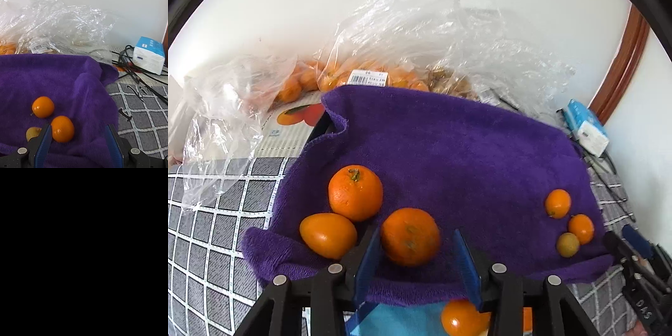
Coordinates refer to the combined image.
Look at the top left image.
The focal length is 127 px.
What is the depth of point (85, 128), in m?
0.152
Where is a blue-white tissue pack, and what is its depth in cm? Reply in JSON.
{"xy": [149, 55], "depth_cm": 27.7}
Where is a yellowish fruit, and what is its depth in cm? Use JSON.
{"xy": [33, 132], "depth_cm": 14.5}
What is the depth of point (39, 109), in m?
0.172
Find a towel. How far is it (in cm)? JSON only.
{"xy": [27, 82], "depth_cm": 24.1}
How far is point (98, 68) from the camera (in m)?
0.242
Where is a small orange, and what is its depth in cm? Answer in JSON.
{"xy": [62, 129], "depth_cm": 14.9}
